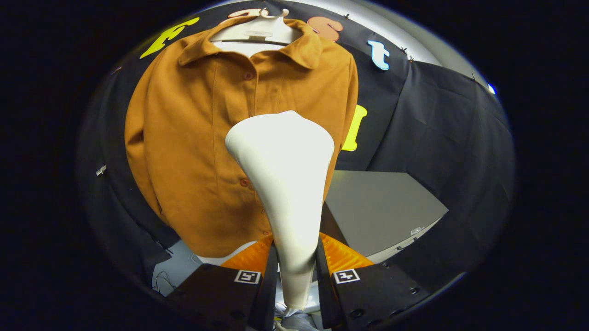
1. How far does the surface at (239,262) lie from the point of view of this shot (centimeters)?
about 8.4 cm
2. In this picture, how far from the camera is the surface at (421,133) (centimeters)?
about 73.6 cm
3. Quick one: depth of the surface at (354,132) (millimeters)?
about 800 mm
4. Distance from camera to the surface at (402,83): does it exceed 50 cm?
yes
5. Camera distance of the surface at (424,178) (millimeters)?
about 770 mm
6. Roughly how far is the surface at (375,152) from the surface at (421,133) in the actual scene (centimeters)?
about 40.4 cm
